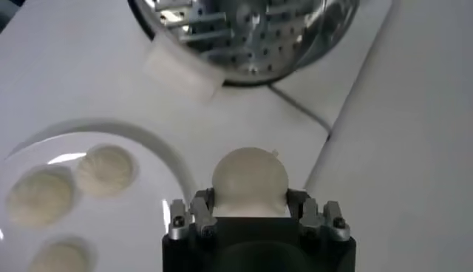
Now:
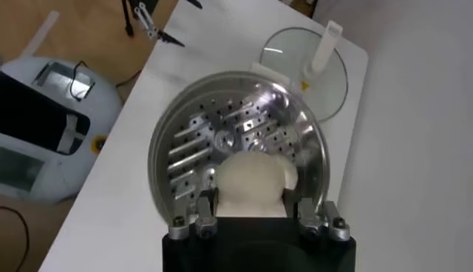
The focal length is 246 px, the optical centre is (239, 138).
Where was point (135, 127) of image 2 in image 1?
out of view
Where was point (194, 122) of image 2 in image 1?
out of view
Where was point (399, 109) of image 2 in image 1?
out of view
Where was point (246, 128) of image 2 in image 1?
out of view
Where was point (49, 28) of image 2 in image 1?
out of view
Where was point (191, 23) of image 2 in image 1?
out of view
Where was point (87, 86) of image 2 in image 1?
out of view
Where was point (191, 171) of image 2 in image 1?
out of view
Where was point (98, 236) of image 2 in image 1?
[49, 60]
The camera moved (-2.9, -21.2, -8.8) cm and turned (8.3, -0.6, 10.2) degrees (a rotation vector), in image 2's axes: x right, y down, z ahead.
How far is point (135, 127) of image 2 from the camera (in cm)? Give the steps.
Match in image 1: out of view, so can't triangulate
Depth by eye ≈ 55.9 cm
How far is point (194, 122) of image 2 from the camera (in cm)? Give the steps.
Match in image 1: out of view, so can't triangulate
Depth by eye ≈ 44.4 cm
